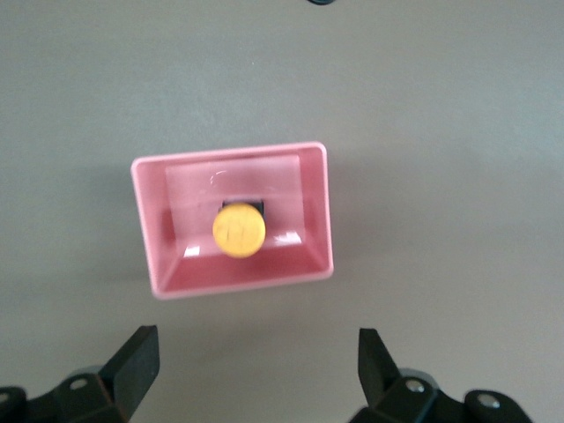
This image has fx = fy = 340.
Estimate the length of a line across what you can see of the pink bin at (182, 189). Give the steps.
Physical size ≈ 14.4 cm
Edge pixels: (142, 229), (329, 212)
Size in pixels = √((329 − 142)² + (229 − 212)²) = 188 px
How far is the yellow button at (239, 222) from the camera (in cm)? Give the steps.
Physical size ≈ 4.0 cm
Edge pixels: (239, 203), (239, 257)
Size in pixels = 257 − 203 = 54 px
Depth = focal length × physical size ÷ size in pixels = 340 × 4.0 ÷ 54 = 25.2 cm
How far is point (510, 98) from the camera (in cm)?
34.7
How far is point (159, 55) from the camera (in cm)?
29.5
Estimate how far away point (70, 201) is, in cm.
30.5
